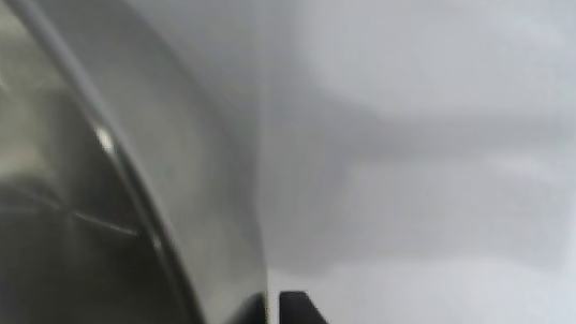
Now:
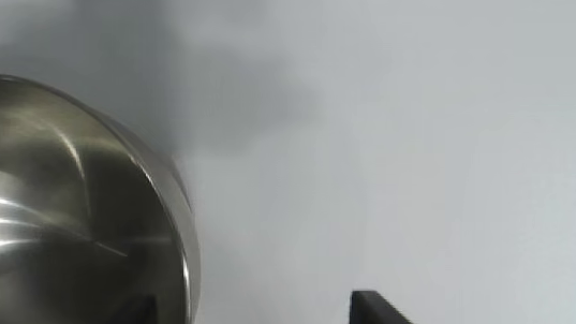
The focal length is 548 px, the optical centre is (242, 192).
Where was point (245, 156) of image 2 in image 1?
[404, 31]
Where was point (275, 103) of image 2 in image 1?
out of view
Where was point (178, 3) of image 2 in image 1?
out of view
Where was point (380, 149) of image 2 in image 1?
out of view
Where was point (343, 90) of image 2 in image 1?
out of view
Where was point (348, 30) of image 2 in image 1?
out of view
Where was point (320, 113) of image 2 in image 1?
out of view
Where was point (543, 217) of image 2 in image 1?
out of view
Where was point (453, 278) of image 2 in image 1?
out of view
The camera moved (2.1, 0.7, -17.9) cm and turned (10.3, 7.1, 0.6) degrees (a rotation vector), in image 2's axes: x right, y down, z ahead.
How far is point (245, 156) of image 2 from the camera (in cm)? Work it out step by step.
In image 1: (404, 31)
Lens distortion: small
Corrected for the turn = (404, 31) rotated by (-10.3, -7.1, -0.6) degrees = (327, 135)
Parallax in x = 327 - 245 = 82 px
Pixels from centre = 327 - 242 = 85 px
Depth = (focal length * move right - pixels from centre * move ahead) / parallax = (548 * 2.1 - 85 * (-17.9)) / 82 = (1150.8 - (-1521.5)) / 82 = 2672.3 / 82 = 32.6 cm
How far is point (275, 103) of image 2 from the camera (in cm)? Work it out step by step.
In image 1: out of view, so can't triangulate
Estimated depth ~ 31.8 cm
